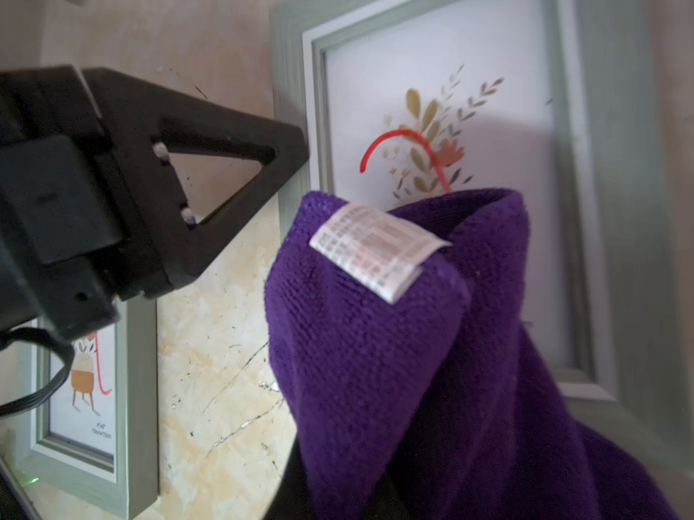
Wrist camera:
(1) whats closer to the camera the spot at 571,271 or the spot at 280,59
Solution: the spot at 571,271
(2) Between the spot at 182,303 and the spot at 342,136, what's the distance in cm?
Solution: I'd say 14.9 centimetres.
(3) Compared with the spot at 182,303, is the spot at 282,146 closer to the camera? (Y/N)
Solution: Y
(4) Looking at this photo, what's the depth of the spot at 674,111 in cm?
Solution: 11.0 centimetres from the camera.
(5) what is distance of the spot at 342,136 to the camera
I need it in cm.
Solution: It's about 15.6 centimetres away.
(6) depth from camera for the spot at 663,241
I need it in cm.
Solution: Approximately 10.9 centimetres.
(7) Give the 3D distance separating the spot at 674,111 and the spot at 663,241. I need it in cm.
Solution: Looks like 4.3 centimetres.
